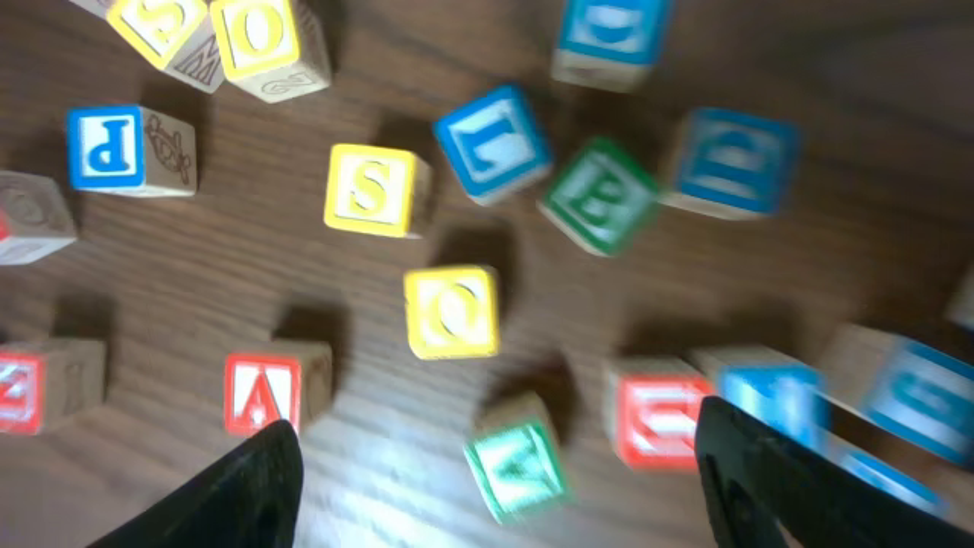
Prompt: To move the view from the yellow block @ 157,23 over to the red-printed block @ 661,401, should the camera pan left or right?
Response: right

Prompt: If air were blown at the red-printed block @ 661,401 from the photo's middle outward, which way would the red-printed block @ 661,401 be pushed, right or left?
Response: right

Prompt: If detections are sorted by top-left-origin y in ascending order, which comes first, the yellow block @ 157,23 or the yellow cube @ 451,294?
Response: the yellow block

Prompt: From which side of the photo should a sideways-moving cover start so that the yellow block @ 157,23 stays visible longer than the yellow cube @ 451,294, left or right?
Response: right

